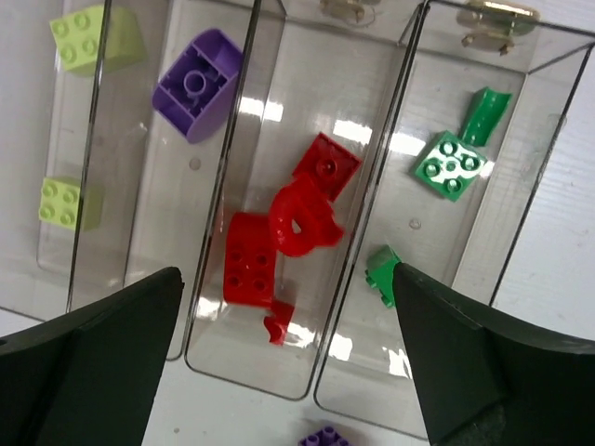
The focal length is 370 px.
From the camera's view, a person staring at the yellow-green lego seen at (77, 32) hears 'look at the thin red lego seen at (300, 204)'. Which way do they turn, left or right?
Right
To move the view from the thin red lego seen at (300, 204) over to the yellow-green lego seen at (77, 32), should the frame pan left or right?
Left
